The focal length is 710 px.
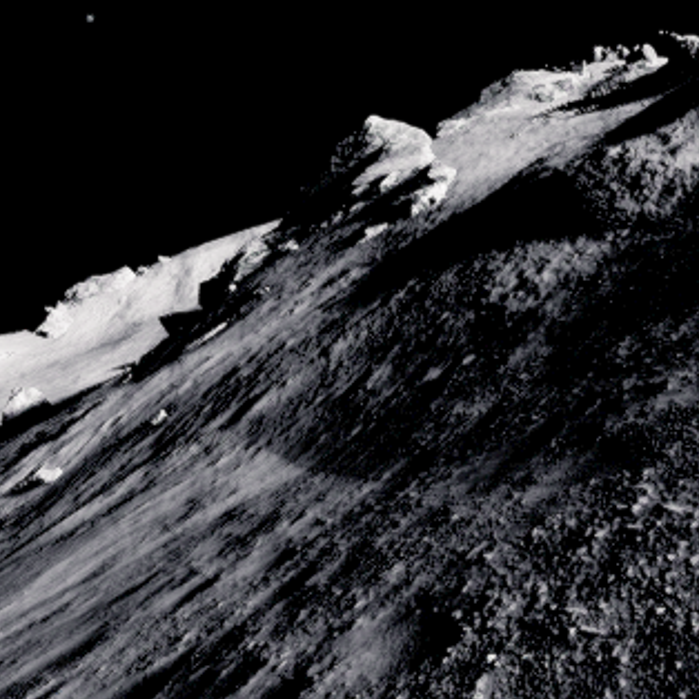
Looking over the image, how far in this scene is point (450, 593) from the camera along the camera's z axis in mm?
4636

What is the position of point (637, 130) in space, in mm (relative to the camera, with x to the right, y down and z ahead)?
(10279, -7800, 23602)

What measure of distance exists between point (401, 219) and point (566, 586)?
42.1 metres

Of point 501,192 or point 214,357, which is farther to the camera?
point 214,357

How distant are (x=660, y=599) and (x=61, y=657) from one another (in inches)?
270

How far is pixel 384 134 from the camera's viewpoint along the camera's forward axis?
245 feet

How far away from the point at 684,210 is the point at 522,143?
4012 centimetres

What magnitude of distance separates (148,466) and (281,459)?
684cm

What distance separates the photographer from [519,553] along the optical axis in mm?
4655

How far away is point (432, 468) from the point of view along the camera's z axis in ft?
28.6

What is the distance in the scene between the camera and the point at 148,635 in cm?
754

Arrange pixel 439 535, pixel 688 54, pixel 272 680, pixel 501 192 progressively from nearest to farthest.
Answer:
pixel 272 680 → pixel 439 535 → pixel 501 192 → pixel 688 54

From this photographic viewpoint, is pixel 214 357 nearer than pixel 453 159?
Yes

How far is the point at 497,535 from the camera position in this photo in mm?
5214

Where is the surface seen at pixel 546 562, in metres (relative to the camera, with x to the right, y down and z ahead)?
(1.17, 1.22, 4.30)

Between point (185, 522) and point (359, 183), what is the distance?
5057cm

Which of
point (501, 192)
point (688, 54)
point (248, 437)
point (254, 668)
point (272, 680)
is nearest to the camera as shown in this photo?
point (272, 680)

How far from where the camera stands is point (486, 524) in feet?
18.4

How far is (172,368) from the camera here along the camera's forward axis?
3622cm

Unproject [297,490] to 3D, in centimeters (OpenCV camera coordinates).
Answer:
(-76, 214, 1185)

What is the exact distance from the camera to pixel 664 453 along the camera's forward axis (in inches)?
194

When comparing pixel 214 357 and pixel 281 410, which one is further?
pixel 214 357

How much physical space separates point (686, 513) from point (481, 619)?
1253 mm
